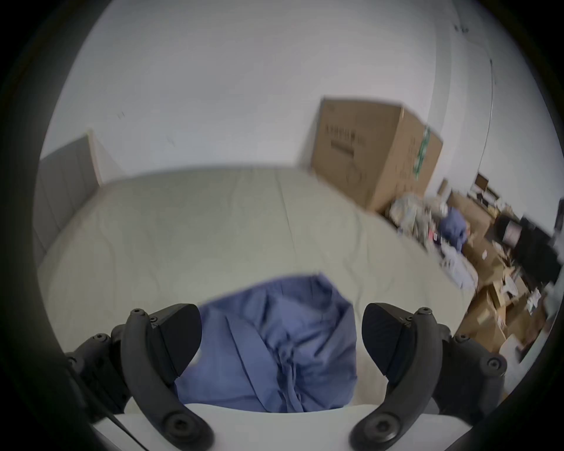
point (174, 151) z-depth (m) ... 0.789
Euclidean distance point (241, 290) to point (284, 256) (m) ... 0.146
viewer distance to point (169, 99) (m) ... 0.594
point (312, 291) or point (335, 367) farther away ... point (312, 291)
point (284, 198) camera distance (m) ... 0.688
